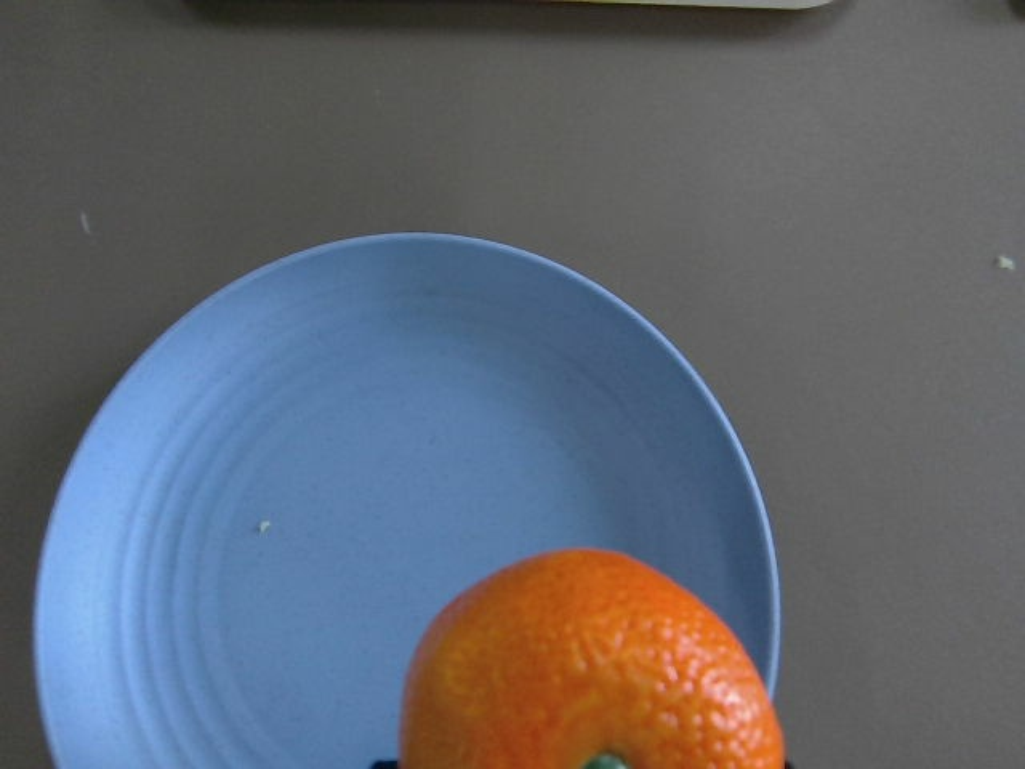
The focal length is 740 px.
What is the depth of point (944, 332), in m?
0.261
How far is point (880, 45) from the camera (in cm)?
28.9
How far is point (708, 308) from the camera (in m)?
0.269
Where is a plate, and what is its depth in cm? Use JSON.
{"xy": [386, 417], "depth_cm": 26.2}
